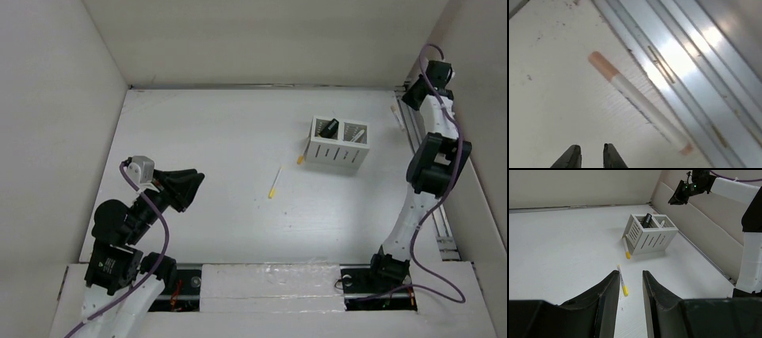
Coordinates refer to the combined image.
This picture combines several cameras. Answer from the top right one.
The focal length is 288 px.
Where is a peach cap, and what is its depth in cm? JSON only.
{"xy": [602, 66], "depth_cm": 26.6}
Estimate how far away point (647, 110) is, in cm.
26.0
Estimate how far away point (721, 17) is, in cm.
24.2
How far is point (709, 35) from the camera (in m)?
0.259
